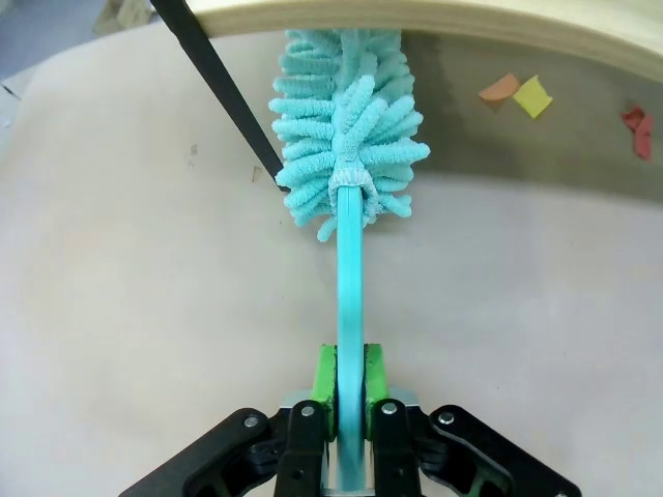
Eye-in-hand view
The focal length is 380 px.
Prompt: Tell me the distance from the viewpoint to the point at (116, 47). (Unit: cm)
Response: 32.7 cm

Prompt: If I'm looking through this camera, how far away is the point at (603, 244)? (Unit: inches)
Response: 8.7 in

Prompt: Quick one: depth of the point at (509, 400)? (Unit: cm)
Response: 21.2 cm

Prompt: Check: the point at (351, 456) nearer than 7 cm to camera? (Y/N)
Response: N

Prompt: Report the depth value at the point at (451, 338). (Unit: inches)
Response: 8.9 in

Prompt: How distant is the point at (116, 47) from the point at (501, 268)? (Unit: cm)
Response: 44.3 cm

